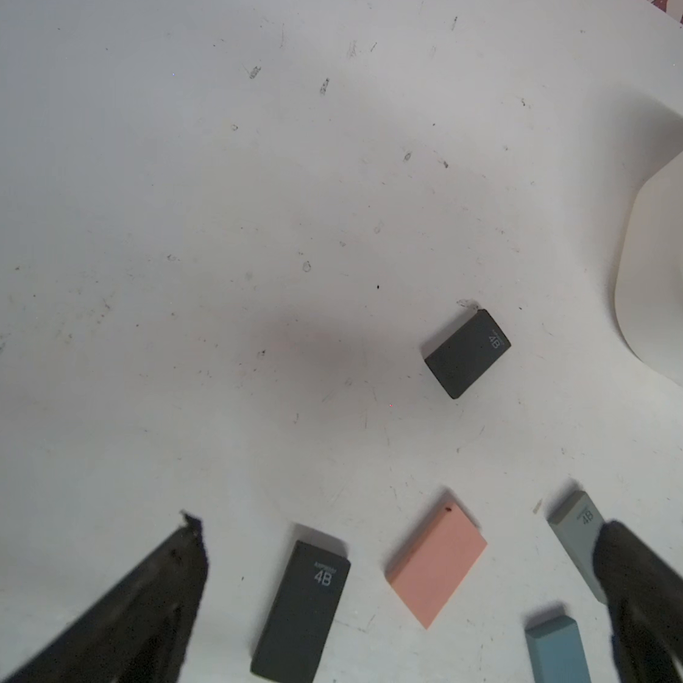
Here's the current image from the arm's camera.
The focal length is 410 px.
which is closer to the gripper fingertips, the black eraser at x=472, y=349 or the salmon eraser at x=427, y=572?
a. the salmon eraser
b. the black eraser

a

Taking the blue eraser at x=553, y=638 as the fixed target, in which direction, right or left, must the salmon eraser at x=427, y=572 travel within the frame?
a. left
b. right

b

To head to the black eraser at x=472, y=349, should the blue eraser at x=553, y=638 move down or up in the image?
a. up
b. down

a

